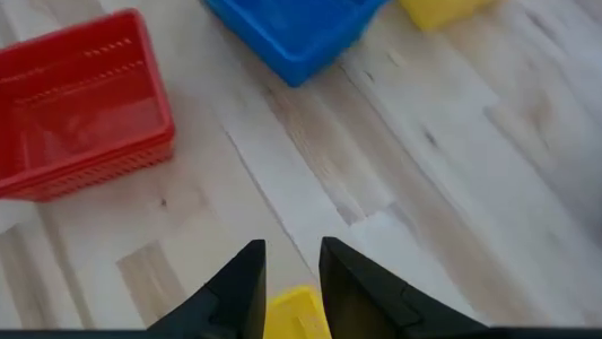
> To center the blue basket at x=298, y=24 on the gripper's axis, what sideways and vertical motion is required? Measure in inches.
right: 1.1 and up: 3.2
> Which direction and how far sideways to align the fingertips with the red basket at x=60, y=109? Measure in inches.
left: 7.7
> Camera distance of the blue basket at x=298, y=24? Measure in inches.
14.2
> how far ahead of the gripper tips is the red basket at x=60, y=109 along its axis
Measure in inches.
10.0
